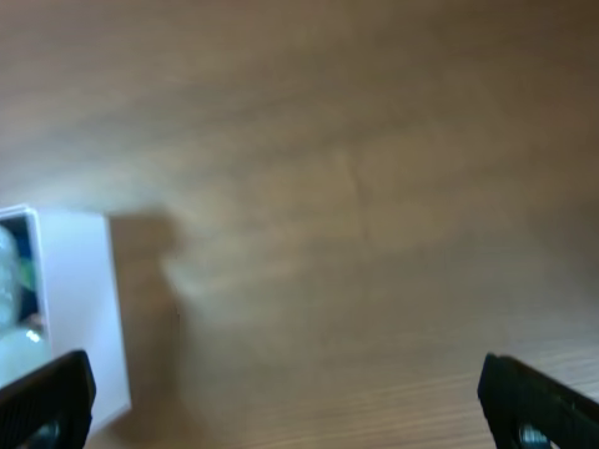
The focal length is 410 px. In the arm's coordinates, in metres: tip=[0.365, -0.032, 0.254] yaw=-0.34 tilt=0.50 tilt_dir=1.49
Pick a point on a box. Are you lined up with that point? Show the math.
Box: at (69, 232)
Where the gripper would land: (341, 279)
Error right in the image ≈ -0.231 m
Error up in the image ≈ 0.039 m
Image right, in the arm's axes = (cos(yaw), sin(yaw)) = (cos(-0.34), sin(-0.34)) = (0.943, -0.333)
Image up, in the arm's axes = (-sin(yaw), cos(yaw)) = (0.333, 0.943)
Move = error right * image right + error up * image up = -0.231 * (0.943, -0.333) + 0.039 * (0.333, 0.943) = (-0.205, 0.114) m
Goal = tip + move = (0.365, -0.032) + (-0.205, 0.114) = (0.160, 0.082) m
Length of the move = sqrt((-0.205)^2 + 0.114^2) = 0.235 m
Lined up (within 0.02 m)? 0.235 >= 0.02, so no
